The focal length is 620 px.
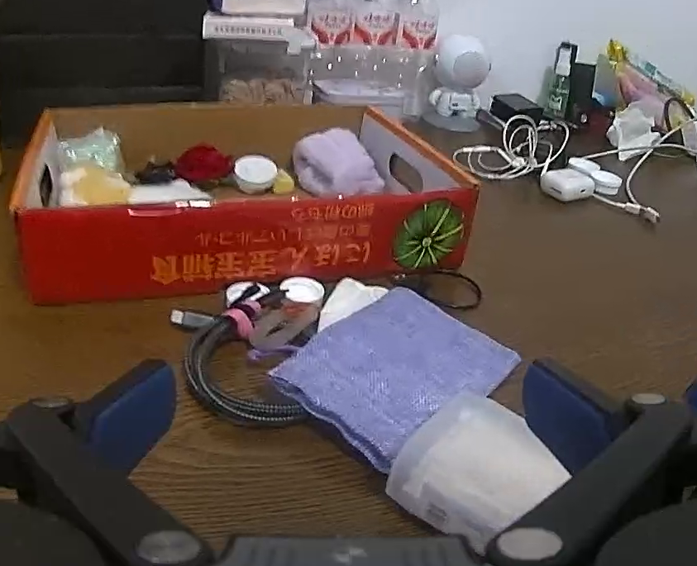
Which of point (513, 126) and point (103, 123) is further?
point (513, 126)

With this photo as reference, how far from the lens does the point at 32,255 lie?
0.349 metres

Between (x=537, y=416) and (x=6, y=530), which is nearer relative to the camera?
(x=6, y=530)

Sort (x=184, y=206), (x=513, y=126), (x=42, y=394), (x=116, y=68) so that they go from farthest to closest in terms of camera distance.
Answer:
(x=513, y=126) > (x=116, y=68) > (x=184, y=206) > (x=42, y=394)

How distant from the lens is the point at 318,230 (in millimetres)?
411

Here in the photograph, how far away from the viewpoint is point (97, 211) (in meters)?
0.350

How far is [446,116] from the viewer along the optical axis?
83.5cm

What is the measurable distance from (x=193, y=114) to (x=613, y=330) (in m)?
0.415

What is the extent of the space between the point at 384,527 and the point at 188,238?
215 millimetres

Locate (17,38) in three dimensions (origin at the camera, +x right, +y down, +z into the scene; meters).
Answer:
(-0.359, -0.254, 0.559)

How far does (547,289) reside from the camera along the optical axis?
46.9cm

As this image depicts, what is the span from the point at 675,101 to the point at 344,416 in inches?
35.56

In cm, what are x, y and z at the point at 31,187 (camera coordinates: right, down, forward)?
(-22.2, -6.2, 38.8)

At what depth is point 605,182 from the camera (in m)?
0.663

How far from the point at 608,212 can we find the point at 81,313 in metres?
0.527

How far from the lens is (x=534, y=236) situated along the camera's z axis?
1.804ft

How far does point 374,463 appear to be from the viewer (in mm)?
289

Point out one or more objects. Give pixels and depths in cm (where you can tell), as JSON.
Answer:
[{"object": "coiled cable", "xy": [232, 375]}, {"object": "red box", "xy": [241, 243], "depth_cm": 39.6}, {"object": "purple cloth", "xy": [398, 367], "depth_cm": 34.1}]
